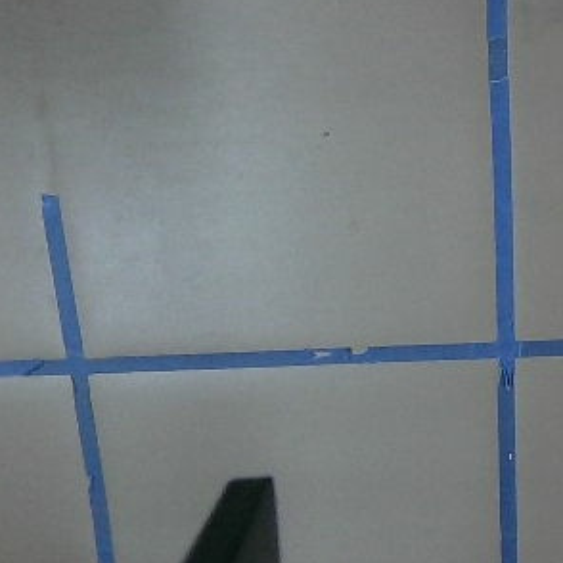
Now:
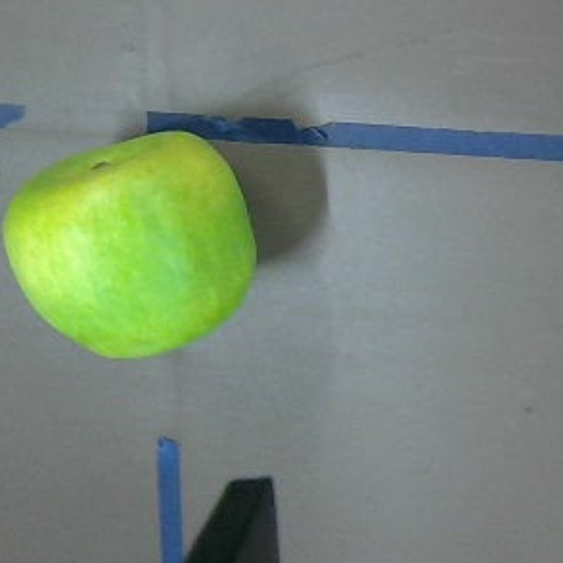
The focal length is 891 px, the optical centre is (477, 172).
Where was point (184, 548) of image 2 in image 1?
[75, 286]
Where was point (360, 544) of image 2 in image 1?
[214, 262]
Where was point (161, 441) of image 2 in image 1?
[44, 197]
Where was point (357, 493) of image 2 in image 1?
[206, 220]
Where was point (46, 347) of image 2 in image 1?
out of view
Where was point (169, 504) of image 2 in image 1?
[58, 250]
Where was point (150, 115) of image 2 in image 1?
out of view
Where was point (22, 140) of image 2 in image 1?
out of view
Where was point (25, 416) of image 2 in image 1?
out of view
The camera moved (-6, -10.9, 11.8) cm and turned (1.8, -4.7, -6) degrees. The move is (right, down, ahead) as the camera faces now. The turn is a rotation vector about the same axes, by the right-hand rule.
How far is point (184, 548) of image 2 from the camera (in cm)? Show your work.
Same point in image 1: (75, 286)
Lens distortion: small
Without the rotation = (75, 286) rotated by (-1.8, 4.7, 6) degrees = (148, 273)
Parallax in y = 273 - 548 = -275 px
Pixels from centre = 273 - 172 = 101 px
Depth = (focal length * move down - pixels from centre * move ahead) / parallax = (891 * (-10.9) - 101 * 11.8) / (-275) = (-9711.9 - 1191.8) / (-275) = -10903.7 / (-275) = 39.6 cm
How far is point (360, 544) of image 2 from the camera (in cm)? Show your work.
Same point in image 1: (214, 262)
Lens distortion: small
Without the rotation = (214, 262) rotated by (-1.8, 4.7, 6) degrees = (282, 264)
Parallax in y = 264 - 544 = -280 px
Pixels from centre = 264 - 172 = 92 px
Depth = (focal length * move down - pixels from centre * move ahead) / parallax = (891 * (-10.9) - 92 * 11.8) / (-280) = (-9711.9 - 1085.6) / (-280) = -10797.5 / (-280) = 38.6 cm
